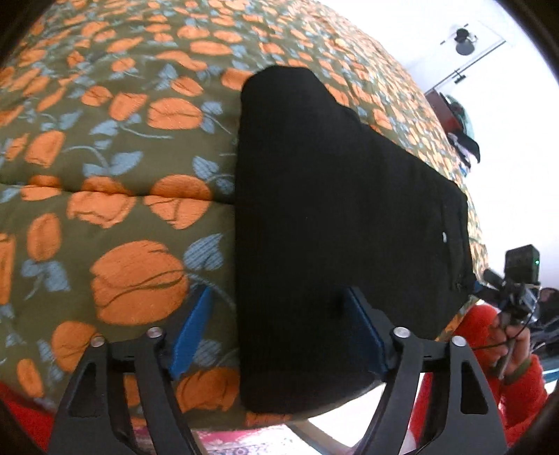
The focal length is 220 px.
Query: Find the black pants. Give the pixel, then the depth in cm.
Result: <332, 217>, 12.4 centimetres
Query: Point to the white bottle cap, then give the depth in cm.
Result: No white bottle cap visible
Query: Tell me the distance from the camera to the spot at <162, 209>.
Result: 11.3 centimetres
